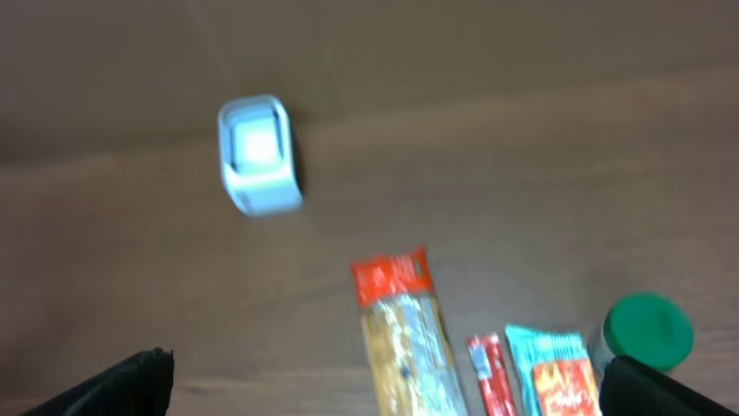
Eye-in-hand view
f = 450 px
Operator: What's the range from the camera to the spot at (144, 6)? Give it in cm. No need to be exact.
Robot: 54
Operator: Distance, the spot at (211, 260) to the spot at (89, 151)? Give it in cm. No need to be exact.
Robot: 34
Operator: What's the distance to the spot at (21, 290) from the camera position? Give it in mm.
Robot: 621
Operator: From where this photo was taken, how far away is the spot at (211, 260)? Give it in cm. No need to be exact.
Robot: 59
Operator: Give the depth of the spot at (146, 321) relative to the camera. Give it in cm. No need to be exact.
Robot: 56
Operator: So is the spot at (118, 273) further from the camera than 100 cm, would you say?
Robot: No.
